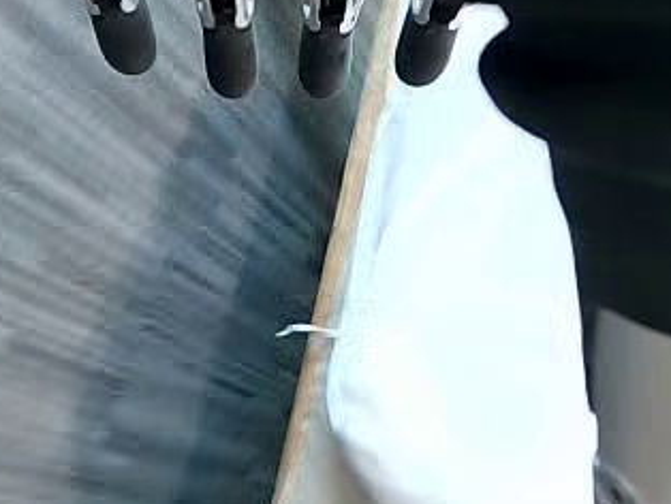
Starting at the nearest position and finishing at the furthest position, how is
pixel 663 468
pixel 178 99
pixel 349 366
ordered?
pixel 663 468, pixel 349 366, pixel 178 99

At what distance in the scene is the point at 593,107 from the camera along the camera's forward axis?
0.240 feet

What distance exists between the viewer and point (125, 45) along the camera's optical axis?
164 mm

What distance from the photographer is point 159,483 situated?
102.9 centimetres

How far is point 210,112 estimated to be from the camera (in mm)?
1109

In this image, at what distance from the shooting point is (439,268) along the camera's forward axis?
73.6cm

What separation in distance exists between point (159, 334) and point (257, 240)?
288mm

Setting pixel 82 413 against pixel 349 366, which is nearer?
pixel 349 366

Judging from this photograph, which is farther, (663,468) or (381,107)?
(381,107)

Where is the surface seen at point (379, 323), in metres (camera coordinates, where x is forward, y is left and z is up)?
(0.724, -0.046, -0.076)

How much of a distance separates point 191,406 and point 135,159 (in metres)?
0.410

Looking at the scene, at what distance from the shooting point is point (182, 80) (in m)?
1.048

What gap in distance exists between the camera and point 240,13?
154 millimetres

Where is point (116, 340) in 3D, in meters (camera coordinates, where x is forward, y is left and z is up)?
(0.944, 0.311, -0.124)

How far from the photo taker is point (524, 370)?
0.674 metres

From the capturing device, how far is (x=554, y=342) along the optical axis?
0.680 meters

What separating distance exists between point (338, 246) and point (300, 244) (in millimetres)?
548

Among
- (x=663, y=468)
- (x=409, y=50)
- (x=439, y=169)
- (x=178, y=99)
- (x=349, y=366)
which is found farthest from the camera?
(x=178, y=99)

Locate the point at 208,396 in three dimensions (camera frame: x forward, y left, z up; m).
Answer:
(1.125, 0.215, -0.240)

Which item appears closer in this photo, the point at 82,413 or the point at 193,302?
the point at 82,413

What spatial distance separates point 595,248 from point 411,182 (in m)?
0.697

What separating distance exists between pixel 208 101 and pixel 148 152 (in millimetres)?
170

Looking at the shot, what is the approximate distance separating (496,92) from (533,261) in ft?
2.163
